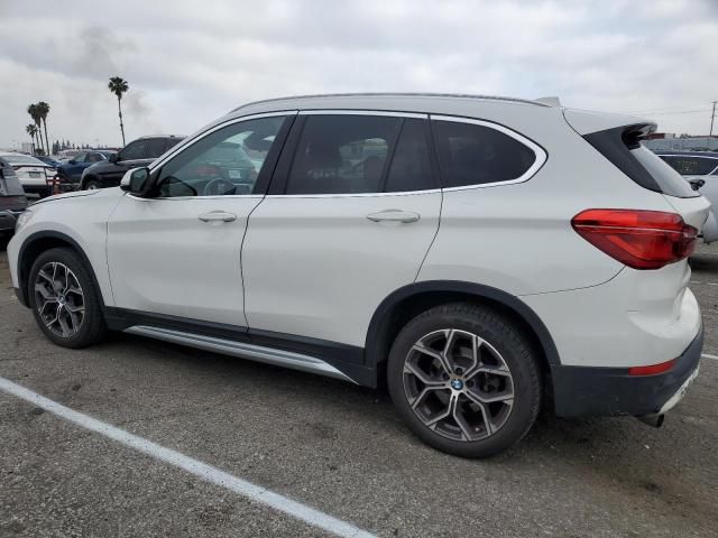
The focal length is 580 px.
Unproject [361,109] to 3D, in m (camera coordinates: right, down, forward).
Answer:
(0.02, -0.90, 3.28)

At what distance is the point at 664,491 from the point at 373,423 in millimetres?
1522

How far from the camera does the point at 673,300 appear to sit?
8.55ft

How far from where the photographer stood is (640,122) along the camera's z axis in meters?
2.89

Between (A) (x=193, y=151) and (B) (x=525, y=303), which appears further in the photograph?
(A) (x=193, y=151)

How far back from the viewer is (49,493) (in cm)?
262

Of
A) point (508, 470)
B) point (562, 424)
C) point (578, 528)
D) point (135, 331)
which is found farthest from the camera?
point (135, 331)

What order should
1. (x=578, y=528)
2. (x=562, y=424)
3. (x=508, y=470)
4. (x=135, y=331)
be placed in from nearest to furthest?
1. (x=578, y=528)
2. (x=508, y=470)
3. (x=562, y=424)
4. (x=135, y=331)

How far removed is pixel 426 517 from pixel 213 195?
2290 mm

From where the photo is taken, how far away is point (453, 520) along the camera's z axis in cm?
249

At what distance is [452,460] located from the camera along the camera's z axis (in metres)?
2.99

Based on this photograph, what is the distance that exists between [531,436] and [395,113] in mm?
1963

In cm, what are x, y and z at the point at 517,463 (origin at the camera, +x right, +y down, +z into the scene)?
(82, 100, 299)

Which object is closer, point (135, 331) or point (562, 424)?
point (562, 424)

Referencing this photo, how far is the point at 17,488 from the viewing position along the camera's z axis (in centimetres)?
267

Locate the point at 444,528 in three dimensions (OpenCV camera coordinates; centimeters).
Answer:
(36, 109, 244)

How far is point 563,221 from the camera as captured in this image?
2586 millimetres

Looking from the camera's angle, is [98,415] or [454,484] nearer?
[454,484]

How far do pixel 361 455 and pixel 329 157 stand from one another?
5.42 ft

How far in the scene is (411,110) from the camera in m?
3.11

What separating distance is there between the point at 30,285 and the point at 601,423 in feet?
14.1

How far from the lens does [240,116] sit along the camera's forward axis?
3.70 metres

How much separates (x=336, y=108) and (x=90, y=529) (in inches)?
96.1
